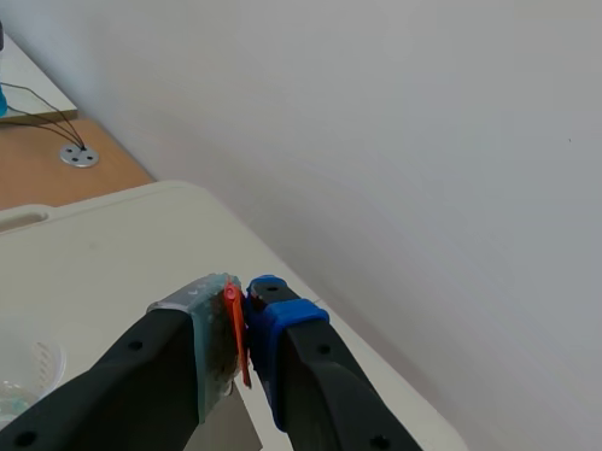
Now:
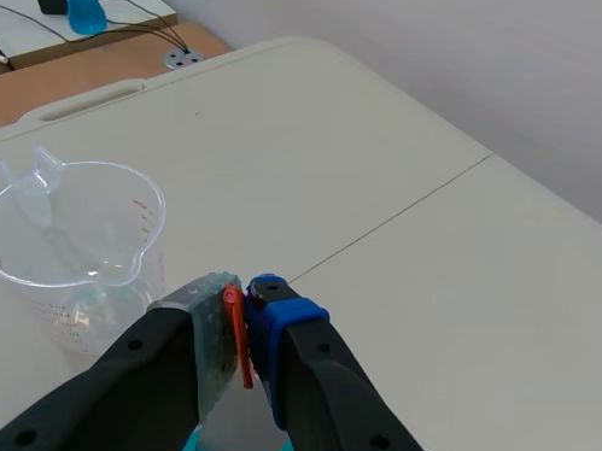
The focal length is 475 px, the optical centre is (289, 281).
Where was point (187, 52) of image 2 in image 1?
[84, 149]
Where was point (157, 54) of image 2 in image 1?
[54, 149]
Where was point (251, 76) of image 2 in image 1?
[141, 215]
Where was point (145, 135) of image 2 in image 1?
[45, 264]
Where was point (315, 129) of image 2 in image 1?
[189, 269]
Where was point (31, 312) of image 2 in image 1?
out of view
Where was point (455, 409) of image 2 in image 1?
out of view
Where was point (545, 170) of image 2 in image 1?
[366, 304]
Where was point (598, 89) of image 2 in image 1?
[399, 257]
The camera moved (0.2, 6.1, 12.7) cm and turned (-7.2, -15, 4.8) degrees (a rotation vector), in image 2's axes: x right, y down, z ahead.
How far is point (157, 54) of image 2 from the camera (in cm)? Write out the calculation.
Match in image 1: (54, 149)
Lens distortion: small
Corrected for the turn = (54, 149) rotated by (7.2, 15, -4.8) degrees = (176, 112)
Shift in y = 112 − 54 = 58 px
Pixels from centre = 112 − 281 = -169 px
Depth = (focal length × move down − pixels from centre × move ahead) / shift = (475 × 6.1 − (-169) × 12.7) / 58 = (2897.5 − (-2146.3)) / 58 = 5043.8 / 58 = 87.0 cm
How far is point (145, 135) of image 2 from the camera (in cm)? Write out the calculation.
Match in image 1: (45, 264)
Lens distortion: small
Corrected for the turn = (45, 264) rotated by (7.2, 15, -4.8) degrees = (182, 222)
Shift in y = 222 − 135 = 87 px
Pixels from centre = 222 − 281 = -59 px
Depth = (focal length × move down − pixels from centre × move ahead) / shift = (475 × 6.1 − (-59) × 12.7) / 87 = (2897.5 − (-749.3)) / 87 = 3646.8 / 87 = 41.9 cm
